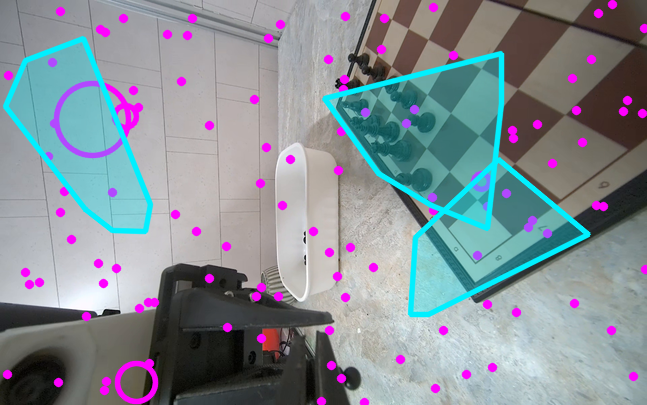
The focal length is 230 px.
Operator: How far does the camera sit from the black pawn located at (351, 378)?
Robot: 110mm
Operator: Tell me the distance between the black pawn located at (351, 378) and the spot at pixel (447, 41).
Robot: 238mm
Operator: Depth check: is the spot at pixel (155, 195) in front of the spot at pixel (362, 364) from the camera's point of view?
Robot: no
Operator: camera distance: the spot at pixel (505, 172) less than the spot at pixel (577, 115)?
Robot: no
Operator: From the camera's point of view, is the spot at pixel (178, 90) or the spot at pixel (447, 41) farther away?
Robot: the spot at pixel (178, 90)
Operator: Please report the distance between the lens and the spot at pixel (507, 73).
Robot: 151mm
